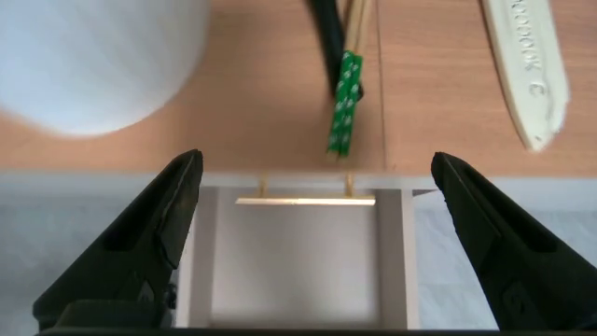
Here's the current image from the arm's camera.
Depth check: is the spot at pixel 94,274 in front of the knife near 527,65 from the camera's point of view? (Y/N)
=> Y.
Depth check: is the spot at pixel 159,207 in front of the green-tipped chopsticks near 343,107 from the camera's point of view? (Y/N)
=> Y.
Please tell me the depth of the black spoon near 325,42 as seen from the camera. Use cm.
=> Depth: 21.6 cm.
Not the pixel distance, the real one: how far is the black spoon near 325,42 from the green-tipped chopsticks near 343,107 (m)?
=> It comes to 0.052 m.
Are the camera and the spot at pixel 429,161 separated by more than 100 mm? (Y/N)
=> Y.
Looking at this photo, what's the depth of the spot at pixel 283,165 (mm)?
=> I'd say 200 mm.
